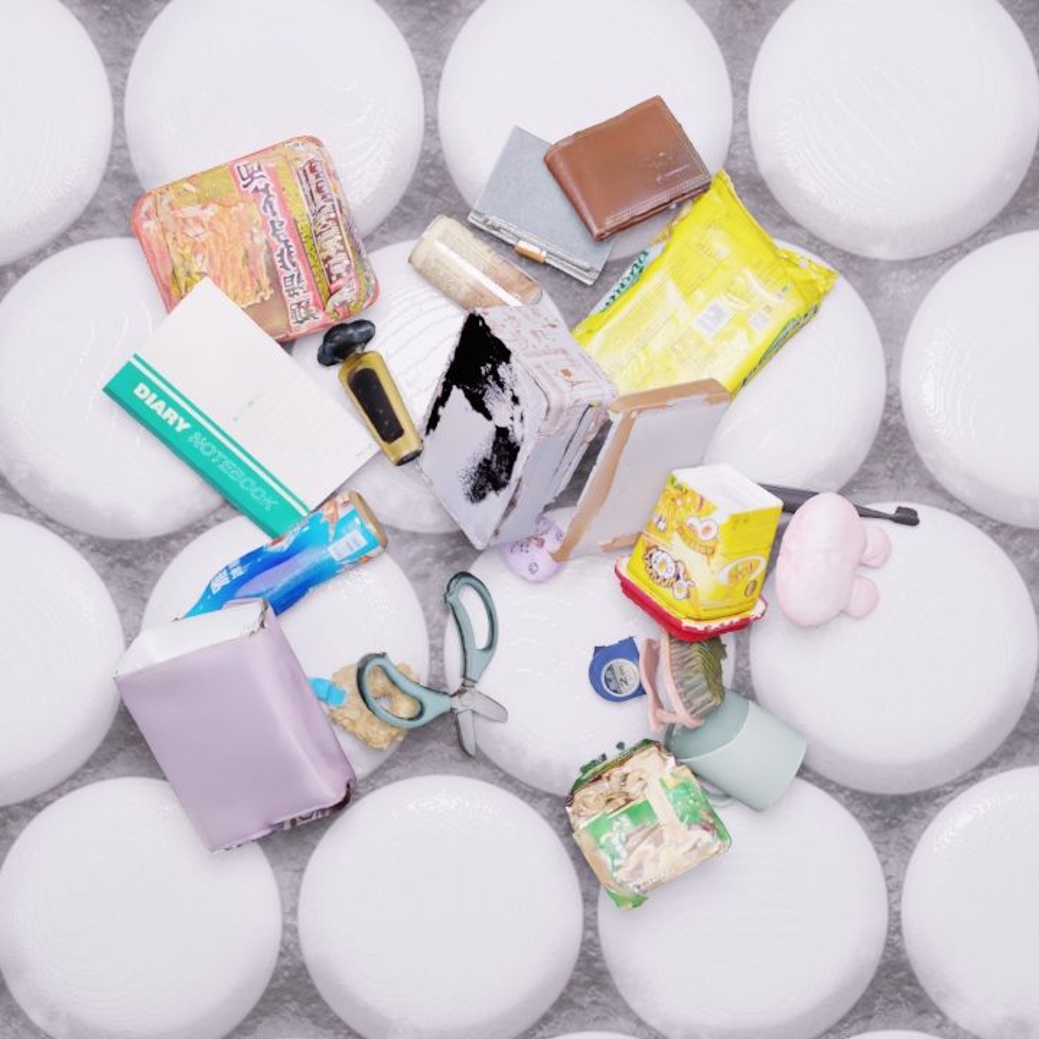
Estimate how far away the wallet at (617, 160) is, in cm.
117.0
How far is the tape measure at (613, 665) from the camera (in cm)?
122.8
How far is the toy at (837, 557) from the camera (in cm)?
118.2
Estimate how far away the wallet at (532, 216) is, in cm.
120.5
